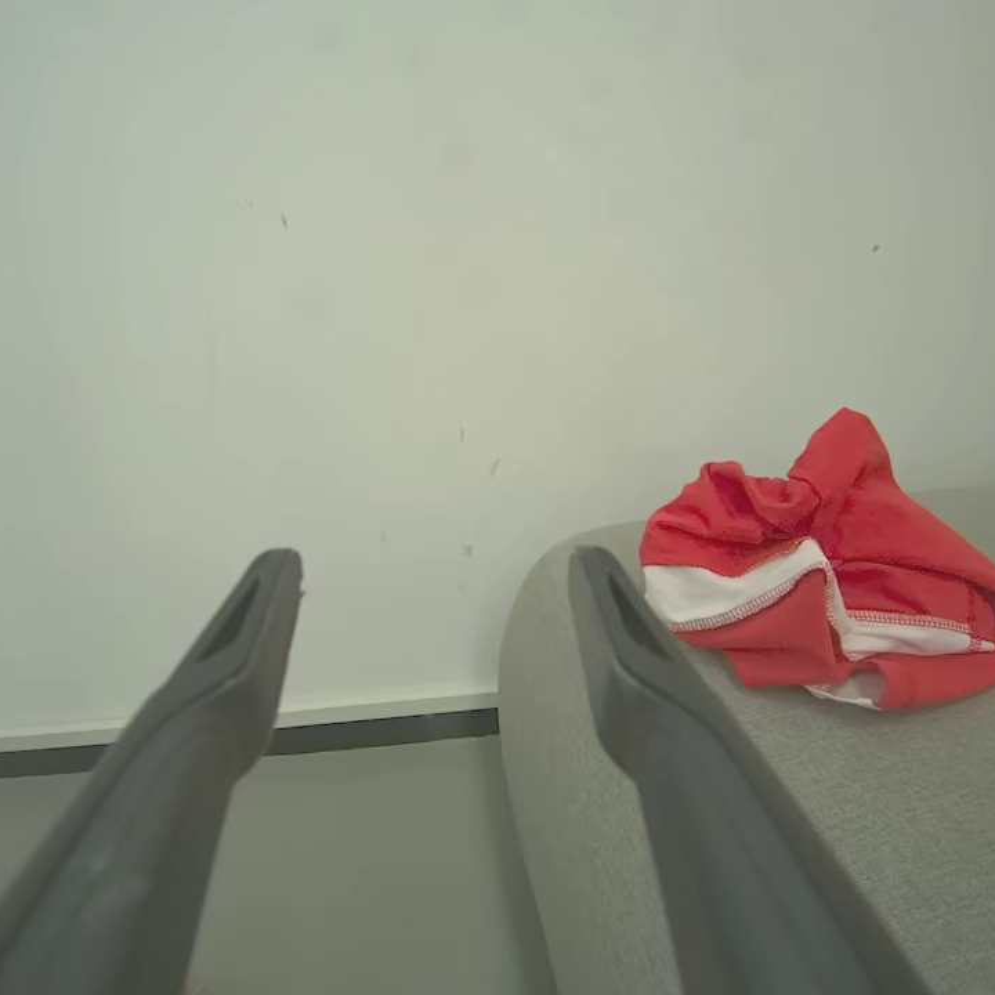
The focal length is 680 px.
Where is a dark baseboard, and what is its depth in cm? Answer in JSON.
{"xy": [453, 723], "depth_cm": 82.3}
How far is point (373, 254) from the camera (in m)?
0.622
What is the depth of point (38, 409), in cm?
65.6
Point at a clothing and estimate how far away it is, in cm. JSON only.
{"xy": [810, 575], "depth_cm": 33.5}
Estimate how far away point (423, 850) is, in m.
0.702
